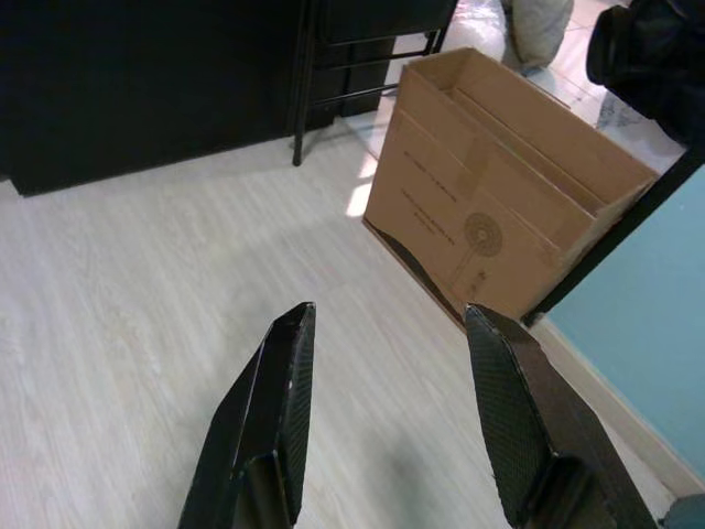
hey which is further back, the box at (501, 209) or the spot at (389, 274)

The spot at (389, 274), I'd say.

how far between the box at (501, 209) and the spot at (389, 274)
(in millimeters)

Looks like 335 millimeters.

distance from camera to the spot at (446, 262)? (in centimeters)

Its depth is about 89.4 centimeters.

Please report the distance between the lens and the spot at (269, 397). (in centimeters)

Estimated at 7.4 centimeters.

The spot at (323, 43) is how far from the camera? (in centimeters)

The camera is 91.1 centimeters from the spot at (323, 43).

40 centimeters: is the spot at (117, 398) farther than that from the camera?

yes

